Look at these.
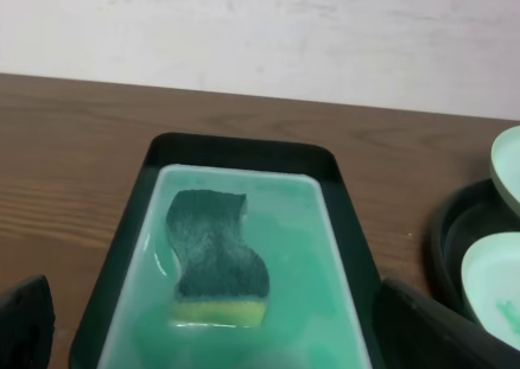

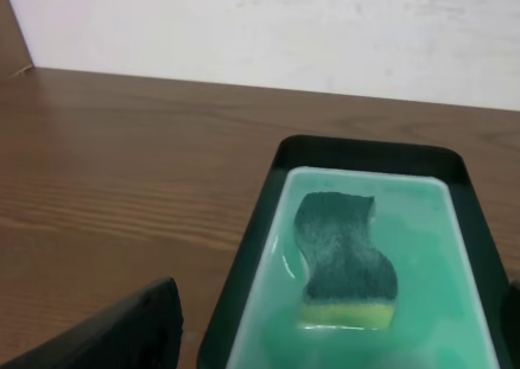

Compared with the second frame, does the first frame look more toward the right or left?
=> right
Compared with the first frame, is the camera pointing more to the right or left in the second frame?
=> left
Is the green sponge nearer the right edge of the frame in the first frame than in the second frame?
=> no
